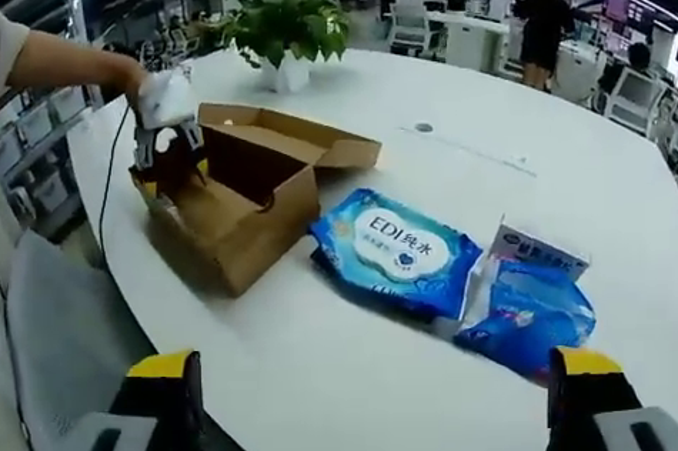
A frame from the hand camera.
longest side of the blue wipes pack near 380,246 = 0.172 m.
